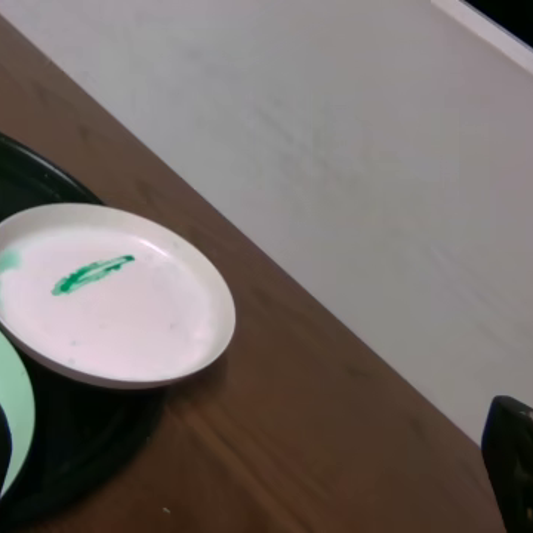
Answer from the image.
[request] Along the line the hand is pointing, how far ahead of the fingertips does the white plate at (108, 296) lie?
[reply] Approximately 0.250 meters.
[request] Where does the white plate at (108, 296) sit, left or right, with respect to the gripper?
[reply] Left, no doubt.
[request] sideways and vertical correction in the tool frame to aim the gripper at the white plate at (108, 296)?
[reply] You'd move 0.099 meters left and 0.103 meters down.
